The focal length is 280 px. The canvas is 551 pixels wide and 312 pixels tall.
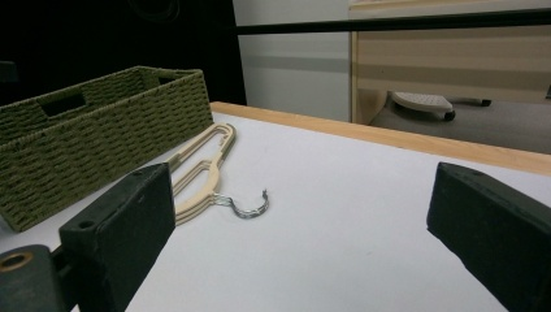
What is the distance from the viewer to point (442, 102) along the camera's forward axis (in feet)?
5.59

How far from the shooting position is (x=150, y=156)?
51.3 cm

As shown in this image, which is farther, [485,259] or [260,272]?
[260,272]

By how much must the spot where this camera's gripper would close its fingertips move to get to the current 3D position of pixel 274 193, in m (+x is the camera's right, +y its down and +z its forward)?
(-0.008, 0.042, 0.277)

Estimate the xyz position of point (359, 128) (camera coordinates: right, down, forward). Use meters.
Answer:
(0.169, -0.057, 0.561)

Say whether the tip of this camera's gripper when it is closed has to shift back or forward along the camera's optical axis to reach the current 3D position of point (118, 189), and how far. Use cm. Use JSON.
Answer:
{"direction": "back", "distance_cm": 3.8}

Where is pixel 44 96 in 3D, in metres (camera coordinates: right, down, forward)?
(-0.464, -0.121, 0.566)

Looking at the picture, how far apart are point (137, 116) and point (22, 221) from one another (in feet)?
0.71

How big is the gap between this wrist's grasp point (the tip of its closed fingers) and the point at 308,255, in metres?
0.21

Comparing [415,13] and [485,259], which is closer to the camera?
[485,259]

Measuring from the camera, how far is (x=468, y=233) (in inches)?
3.22

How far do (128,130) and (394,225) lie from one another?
0.43 meters

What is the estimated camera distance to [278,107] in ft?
6.00

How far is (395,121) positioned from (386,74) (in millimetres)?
461

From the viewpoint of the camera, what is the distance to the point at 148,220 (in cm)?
7.6

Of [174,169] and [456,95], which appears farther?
[456,95]

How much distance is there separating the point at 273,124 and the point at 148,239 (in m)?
0.51

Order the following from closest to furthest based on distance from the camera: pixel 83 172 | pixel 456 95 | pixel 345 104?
pixel 83 172, pixel 456 95, pixel 345 104

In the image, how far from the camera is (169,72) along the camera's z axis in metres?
0.62

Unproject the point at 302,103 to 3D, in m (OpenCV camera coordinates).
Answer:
(0.170, -0.328, 1.732)

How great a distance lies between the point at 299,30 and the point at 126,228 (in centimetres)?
138.0

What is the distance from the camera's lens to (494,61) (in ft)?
3.80

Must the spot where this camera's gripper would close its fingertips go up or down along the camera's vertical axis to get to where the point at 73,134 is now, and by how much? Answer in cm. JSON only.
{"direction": "up", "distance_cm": 4.1}

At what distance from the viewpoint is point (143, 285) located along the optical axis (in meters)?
0.29

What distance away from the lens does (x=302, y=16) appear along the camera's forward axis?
1.43 meters

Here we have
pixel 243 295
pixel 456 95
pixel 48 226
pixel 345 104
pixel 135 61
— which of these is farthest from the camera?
pixel 345 104

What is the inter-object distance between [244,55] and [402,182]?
1.58m
